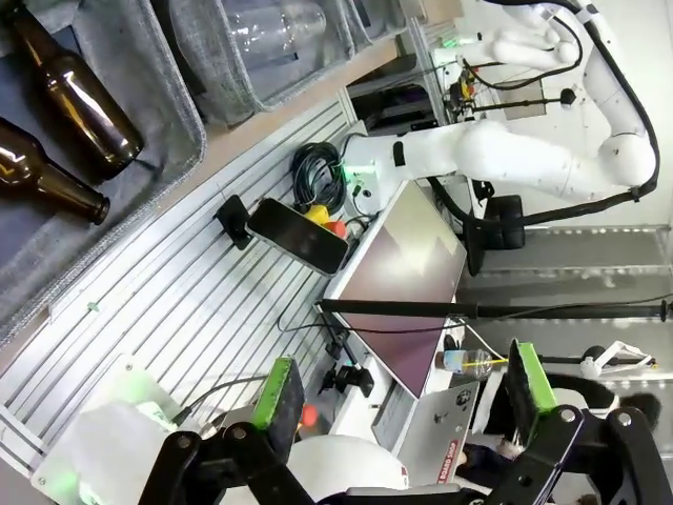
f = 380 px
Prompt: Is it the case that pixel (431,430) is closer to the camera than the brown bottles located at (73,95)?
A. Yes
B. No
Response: B

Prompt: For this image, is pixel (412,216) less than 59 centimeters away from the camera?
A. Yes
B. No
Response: B

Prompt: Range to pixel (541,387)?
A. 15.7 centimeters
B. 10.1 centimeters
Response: B

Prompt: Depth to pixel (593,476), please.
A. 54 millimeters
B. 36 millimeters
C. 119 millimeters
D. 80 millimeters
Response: D

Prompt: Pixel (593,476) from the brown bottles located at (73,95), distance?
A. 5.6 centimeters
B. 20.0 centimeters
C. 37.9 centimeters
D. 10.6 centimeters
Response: C

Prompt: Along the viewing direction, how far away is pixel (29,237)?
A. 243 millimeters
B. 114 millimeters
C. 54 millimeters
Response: A

